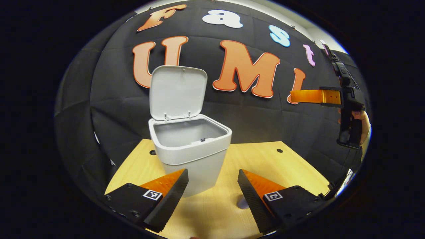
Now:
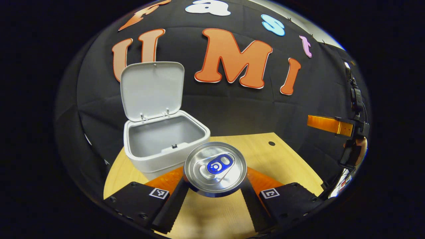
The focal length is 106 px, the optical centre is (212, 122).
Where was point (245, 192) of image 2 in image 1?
on the gripper
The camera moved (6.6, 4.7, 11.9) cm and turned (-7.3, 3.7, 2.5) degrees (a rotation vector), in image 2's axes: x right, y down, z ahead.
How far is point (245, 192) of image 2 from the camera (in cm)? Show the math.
In image 1: it moves with the camera, so can't triangulate
Depth by eye ≈ 8.7 cm
